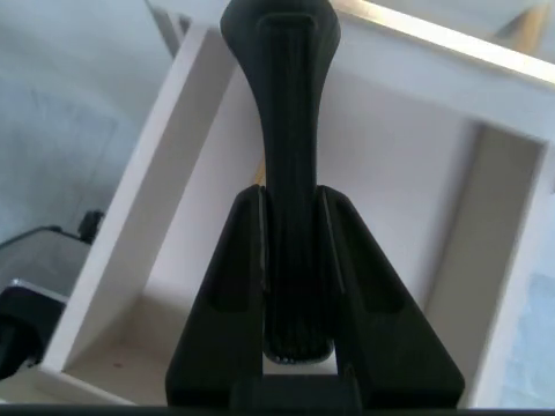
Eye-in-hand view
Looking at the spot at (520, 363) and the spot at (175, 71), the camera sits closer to the spot at (175, 71).
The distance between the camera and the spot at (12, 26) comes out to 43.9cm.
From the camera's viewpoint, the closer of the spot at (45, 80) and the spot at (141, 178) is the spot at (141, 178).
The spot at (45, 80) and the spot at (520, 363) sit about 108.9cm from each other.
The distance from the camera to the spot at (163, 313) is 44.4cm.
